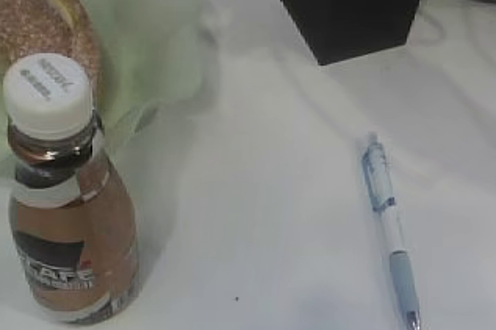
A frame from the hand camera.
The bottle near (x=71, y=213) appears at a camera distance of 33.6 cm.
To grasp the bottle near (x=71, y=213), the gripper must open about 4.8 cm.
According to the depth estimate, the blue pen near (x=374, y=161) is 49.4 cm from the camera.
